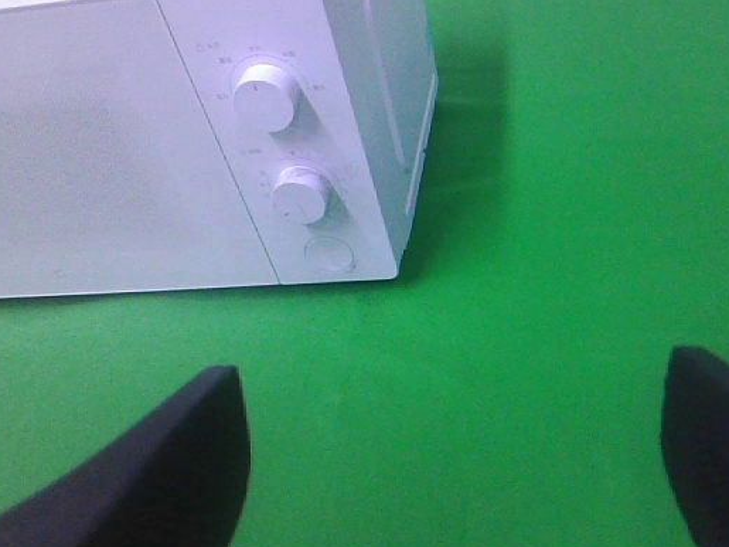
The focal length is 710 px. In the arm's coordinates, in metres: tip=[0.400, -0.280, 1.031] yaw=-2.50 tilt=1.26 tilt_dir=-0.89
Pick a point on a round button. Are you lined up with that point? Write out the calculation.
Round button: pixel (266, 91)
Where the gripper would land, going straight down: below the image
Gap right in the image ≈ -0.103 m
Gap up in the image ≈ 0.290 m
Image right, in the arm's axes = (cos(yaw), sin(yaw)) = (cos(-2.50), sin(-2.50)) = (-0.801, -0.598)
Image up, in the arm's axes = (-sin(yaw), cos(yaw)) = (0.598, -0.801)
Move = gap right * image right + gap up * image up = -0.103 * (-0.801, -0.598) + 0.290 * (0.598, -0.801) = (0.256, -0.171) m
New position = tip + move = (0.400, -0.280) + (0.256, -0.171) = (0.656, -0.451) m
Length of the move = sqrt(0.256^2 + (-0.171)^2) = 0.308 m
Lined up (within 0.02 m)? 0.308 >= 0.02, so no
